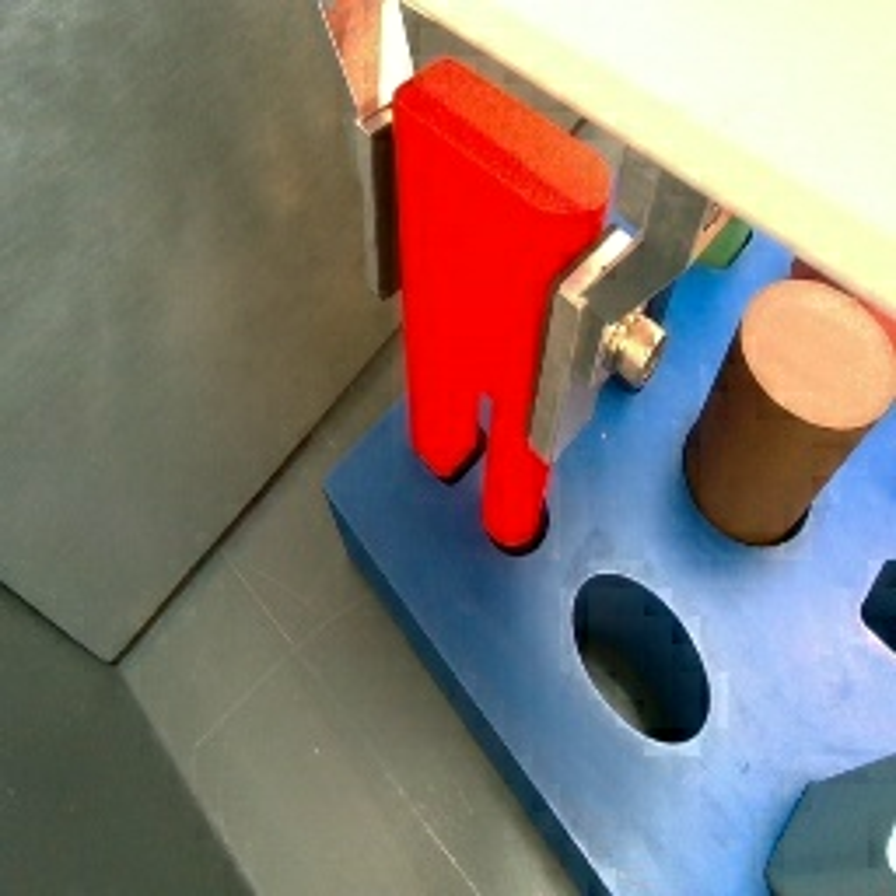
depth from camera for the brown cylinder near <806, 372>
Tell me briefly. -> 0.148 metres from the camera.
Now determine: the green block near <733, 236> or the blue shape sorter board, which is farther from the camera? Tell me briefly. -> The green block is further away.
